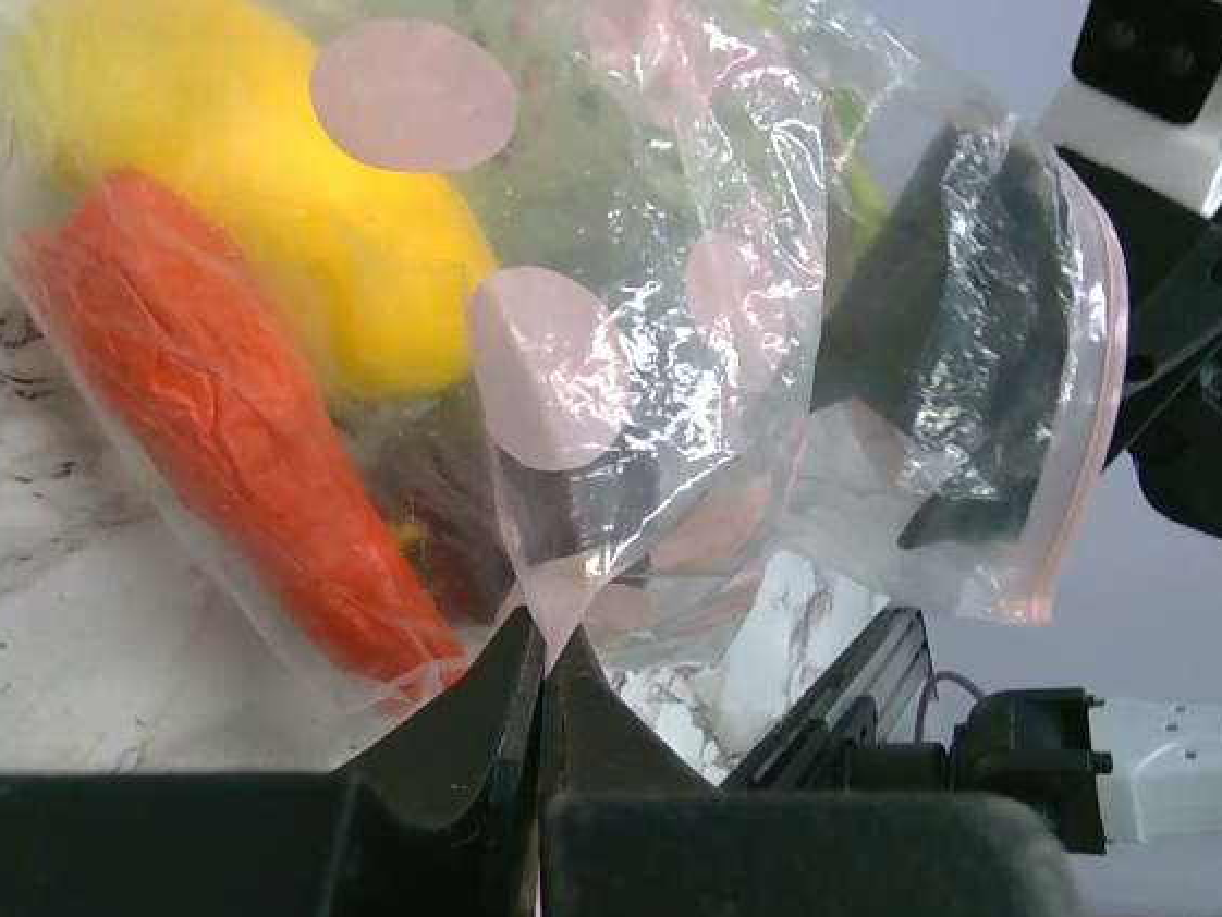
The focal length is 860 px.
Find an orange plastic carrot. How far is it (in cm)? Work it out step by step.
Location: (144, 292)
Endpoints: (79, 209), (431, 661)
Span in pixels = √((431 − 79)² + (661 − 209)²) = 573 px
True span ≈ 10.6 cm
Distance = focal length × true span ÷ span in pixels = 860 × 10.6 ÷ 573 = 15.9 cm
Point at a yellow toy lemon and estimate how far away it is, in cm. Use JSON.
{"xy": [338, 240], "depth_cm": 14.8}
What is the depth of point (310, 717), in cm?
21.0
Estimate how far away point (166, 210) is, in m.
0.15
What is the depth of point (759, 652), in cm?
47.0
